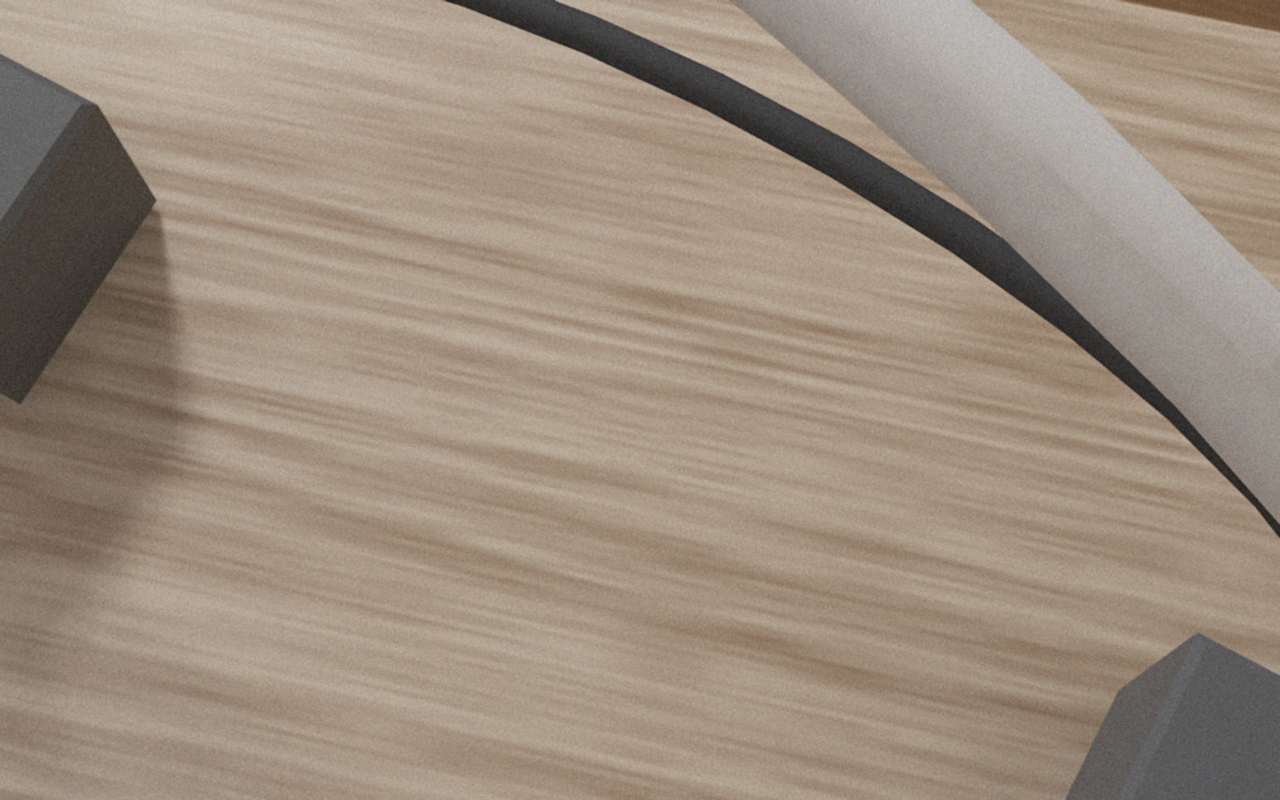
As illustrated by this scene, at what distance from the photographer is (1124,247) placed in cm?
15.5

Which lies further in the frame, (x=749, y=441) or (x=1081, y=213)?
(x=749, y=441)

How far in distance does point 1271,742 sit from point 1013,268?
0.122 metres

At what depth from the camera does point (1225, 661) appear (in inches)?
13.67

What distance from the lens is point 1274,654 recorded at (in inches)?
16.36

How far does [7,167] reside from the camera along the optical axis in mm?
393

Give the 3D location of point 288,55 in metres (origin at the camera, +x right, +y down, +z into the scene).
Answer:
(-0.079, -0.077, 0.457)

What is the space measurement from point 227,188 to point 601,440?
3.96 inches

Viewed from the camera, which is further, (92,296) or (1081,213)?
(92,296)

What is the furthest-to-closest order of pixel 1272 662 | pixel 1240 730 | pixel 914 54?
pixel 1272 662 → pixel 1240 730 → pixel 914 54

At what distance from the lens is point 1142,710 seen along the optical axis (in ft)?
1.201

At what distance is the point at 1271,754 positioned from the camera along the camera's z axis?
1.124ft

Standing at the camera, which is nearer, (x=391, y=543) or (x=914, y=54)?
(x=914, y=54)

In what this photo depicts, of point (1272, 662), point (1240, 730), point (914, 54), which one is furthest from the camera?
point (1272, 662)

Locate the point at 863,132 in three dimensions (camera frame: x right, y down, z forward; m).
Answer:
(0.049, -0.059, 0.450)

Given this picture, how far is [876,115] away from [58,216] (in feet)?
0.925

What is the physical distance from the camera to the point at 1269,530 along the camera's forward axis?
42.3cm

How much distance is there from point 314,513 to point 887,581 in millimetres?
120

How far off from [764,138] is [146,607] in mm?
205

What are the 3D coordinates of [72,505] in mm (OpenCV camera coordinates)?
(-119, 22, 427)

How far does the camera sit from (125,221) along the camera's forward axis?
0.436 m

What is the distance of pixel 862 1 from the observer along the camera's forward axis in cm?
15.4
